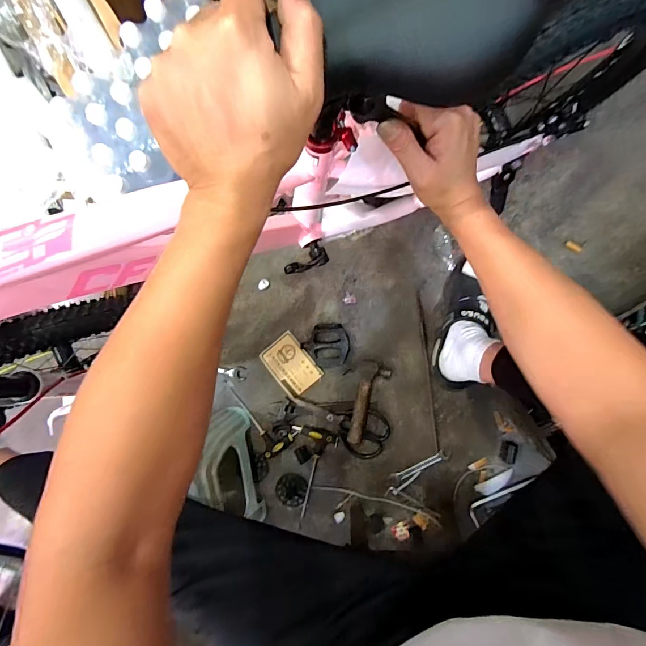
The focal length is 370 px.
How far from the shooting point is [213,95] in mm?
209

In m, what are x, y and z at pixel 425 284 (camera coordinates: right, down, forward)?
(0.224, -0.085, 0.814)

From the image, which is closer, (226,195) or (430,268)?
(226,195)

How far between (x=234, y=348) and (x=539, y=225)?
0.713 m

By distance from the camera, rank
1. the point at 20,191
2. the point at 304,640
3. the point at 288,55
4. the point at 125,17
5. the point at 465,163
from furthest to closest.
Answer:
the point at 20,191 > the point at 125,17 > the point at 304,640 > the point at 465,163 > the point at 288,55

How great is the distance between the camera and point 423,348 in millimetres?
812

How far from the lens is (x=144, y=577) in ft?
0.702

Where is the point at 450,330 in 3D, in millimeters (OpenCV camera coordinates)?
(248, 15, 725)

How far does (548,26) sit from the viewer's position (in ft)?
1.170

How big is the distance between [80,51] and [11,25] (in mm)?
228

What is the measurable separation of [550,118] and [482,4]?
332mm

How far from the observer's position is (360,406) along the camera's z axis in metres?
0.792

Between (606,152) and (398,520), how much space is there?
2.869 ft

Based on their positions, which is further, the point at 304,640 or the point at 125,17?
the point at 125,17

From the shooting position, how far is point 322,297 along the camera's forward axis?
2.769 feet

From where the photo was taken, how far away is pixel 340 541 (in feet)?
2.713

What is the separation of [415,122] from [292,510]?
2.685 feet

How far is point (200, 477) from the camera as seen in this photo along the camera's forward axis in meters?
0.682

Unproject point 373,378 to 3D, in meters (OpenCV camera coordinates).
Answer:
(0.109, 0.121, 0.809)

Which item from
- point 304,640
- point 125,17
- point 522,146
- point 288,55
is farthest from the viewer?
point 125,17

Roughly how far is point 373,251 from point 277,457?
1.691 feet

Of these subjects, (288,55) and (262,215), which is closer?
(288,55)

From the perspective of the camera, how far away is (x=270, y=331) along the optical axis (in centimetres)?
85.8
